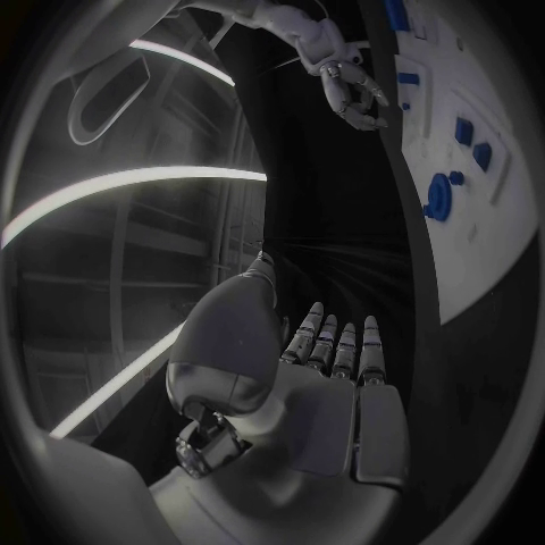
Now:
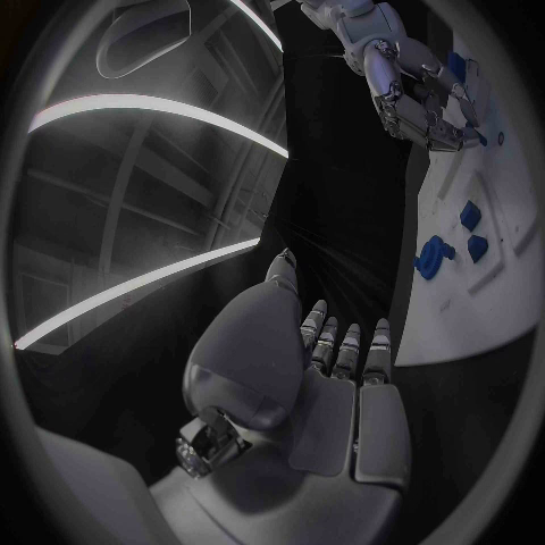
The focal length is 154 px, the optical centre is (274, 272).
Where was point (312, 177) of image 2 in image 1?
[295, 187]
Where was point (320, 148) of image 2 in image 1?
[295, 156]
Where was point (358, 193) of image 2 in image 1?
[342, 181]
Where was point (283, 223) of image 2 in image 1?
[280, 242]
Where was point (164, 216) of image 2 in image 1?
[165, 281]
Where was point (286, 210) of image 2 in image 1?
[280, 229]
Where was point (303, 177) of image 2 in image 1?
[287, 190]
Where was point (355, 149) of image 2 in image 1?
[327, 141]
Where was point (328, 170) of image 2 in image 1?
[308, 173]
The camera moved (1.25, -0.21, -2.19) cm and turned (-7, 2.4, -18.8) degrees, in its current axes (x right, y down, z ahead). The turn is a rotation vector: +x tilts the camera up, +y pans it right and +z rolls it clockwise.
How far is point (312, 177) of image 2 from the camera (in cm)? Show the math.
Match in image 1: (295, 187)
Lens distortion: too large to triangulate
Estimated depth ~ 129.3 cm
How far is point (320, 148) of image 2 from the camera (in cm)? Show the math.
Match in image 1: (295, 156)
Lens distortion: too large to triangulate
Estimated depth ~ 114.3 cm
